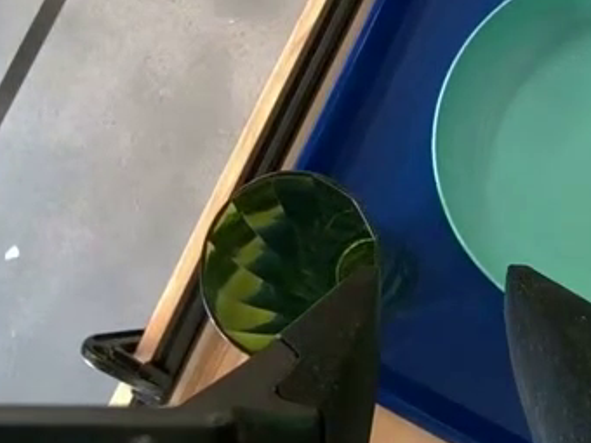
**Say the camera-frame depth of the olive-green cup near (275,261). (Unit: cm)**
33.3 centimeters

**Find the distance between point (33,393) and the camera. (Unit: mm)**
1596 millimeters

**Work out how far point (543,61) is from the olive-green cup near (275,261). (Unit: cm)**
24.0 centimeters

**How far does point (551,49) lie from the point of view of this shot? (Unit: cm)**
37.9 centimeters

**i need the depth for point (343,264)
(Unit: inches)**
16.5 inches

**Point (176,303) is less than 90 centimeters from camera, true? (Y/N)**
Y

